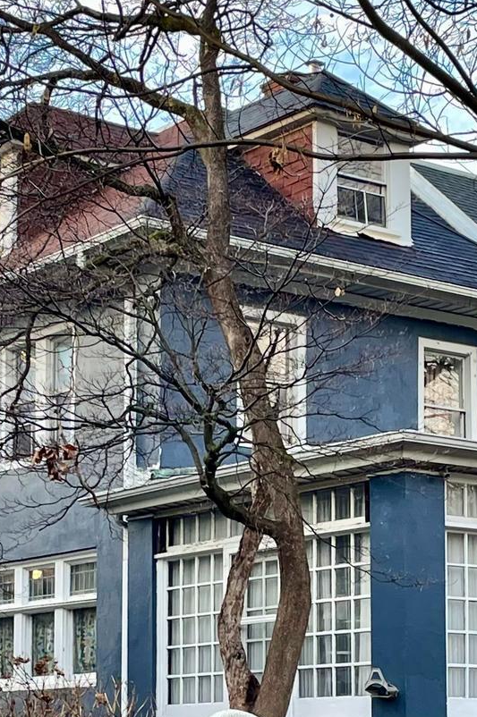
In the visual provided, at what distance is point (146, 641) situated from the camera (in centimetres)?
1750

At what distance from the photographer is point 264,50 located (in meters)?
8.79

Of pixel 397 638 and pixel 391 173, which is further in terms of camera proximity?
pixel 391 173

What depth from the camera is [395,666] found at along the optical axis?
47.8 feet

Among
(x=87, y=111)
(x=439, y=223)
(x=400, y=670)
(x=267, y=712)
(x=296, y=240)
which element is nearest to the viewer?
(x=87, y=111)

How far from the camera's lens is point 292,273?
11392mm

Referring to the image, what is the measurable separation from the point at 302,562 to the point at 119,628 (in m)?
6.09

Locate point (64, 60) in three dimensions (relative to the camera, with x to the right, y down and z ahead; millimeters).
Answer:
(-1060, -1816, 9915)

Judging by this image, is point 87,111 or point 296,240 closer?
point 87,111

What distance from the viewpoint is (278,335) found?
12.2m

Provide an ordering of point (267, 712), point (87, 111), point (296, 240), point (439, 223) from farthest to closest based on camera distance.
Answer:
1. point (439, 223)
2. point (296, 240)
3. point (267, 712)
4. point (87, 111)

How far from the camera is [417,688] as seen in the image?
14.5m

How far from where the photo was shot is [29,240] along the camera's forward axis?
11665 millimetres

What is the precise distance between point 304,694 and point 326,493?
2000 millimetres

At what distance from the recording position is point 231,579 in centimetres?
1288

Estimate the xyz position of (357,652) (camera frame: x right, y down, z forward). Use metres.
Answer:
(1.14, 2.80, 15.11)

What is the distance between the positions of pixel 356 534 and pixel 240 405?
6.67 ft

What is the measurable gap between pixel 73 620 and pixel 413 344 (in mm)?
5315

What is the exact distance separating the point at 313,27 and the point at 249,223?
9.33 metres

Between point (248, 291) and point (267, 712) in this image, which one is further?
point (248, 291)

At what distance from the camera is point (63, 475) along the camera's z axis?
1225 centimetres

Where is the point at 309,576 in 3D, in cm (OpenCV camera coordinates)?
(55, 170, 1240)

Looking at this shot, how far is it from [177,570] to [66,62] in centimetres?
848
